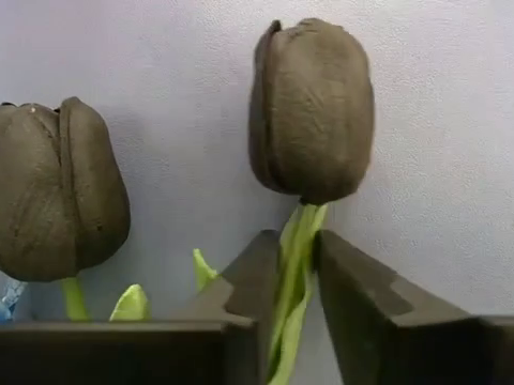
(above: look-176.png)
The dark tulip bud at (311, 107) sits 0.073m from the camera.
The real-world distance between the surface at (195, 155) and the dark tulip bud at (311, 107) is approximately 0.051m.
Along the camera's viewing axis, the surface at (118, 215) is 0.094m out.
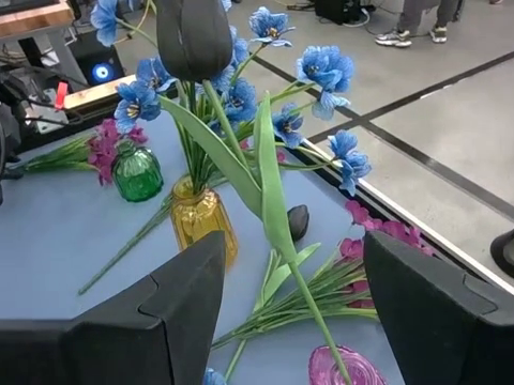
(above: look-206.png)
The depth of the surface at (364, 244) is 0.107m.
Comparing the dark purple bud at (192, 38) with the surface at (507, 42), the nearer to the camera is the dark purple bud at (192, 38).
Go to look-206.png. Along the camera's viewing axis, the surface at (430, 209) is 1.518m out.
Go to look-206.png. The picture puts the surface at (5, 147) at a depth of 0.458m.
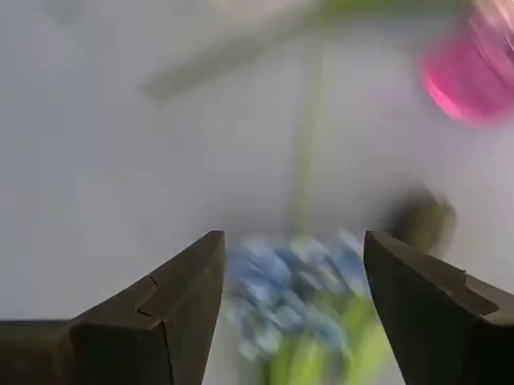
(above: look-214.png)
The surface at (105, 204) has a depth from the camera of 0.264m.
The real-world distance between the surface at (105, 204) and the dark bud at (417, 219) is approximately 0.229m.
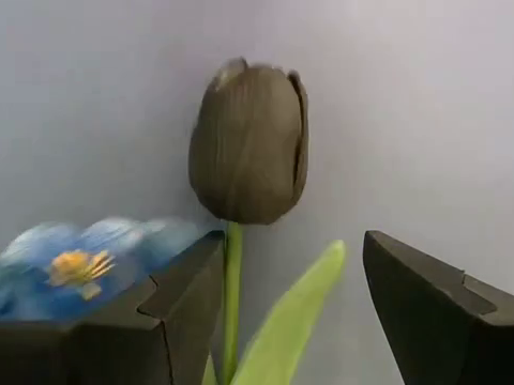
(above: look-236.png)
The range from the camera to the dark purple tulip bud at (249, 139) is 0.091m.
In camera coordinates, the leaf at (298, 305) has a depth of 0.121m.
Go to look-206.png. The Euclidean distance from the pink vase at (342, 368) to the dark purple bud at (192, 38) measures 0.223m.
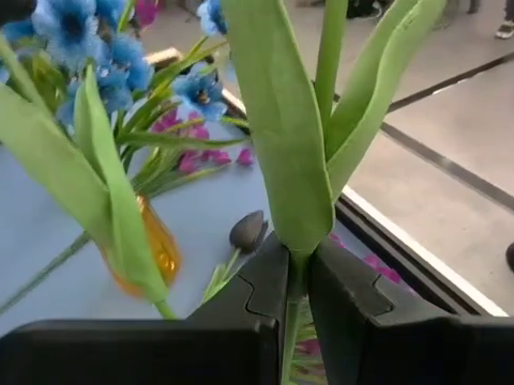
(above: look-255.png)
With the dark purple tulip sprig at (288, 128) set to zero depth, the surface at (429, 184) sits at 1.461m.
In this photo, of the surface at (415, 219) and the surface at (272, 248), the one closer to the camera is the surface at (272, 248).
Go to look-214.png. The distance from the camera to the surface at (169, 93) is 0.266m.
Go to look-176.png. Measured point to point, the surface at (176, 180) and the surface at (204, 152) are 0.013m apart.
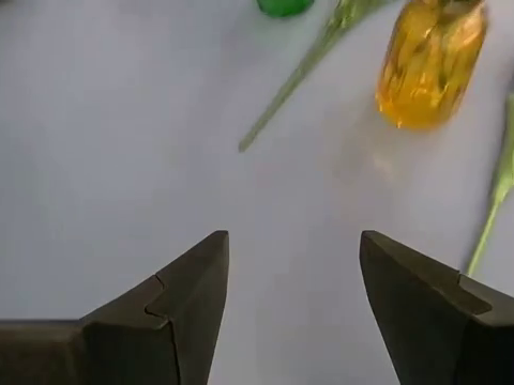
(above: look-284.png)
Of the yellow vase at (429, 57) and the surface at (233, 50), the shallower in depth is the yellow vase at (429, 57).
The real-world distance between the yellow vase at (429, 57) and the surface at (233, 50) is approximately 0.200m.
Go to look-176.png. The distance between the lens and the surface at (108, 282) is 0.114m.
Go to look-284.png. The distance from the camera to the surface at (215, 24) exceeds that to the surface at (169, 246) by 0.072m.
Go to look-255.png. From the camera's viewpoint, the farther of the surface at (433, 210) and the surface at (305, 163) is the surface at (433, 210).
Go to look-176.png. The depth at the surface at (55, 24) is 0.117m.
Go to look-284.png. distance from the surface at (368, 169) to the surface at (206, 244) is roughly 0.212m
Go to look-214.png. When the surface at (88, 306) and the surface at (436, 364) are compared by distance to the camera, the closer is the surface at (436, 364).
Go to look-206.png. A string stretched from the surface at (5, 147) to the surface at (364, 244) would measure 0.507m.
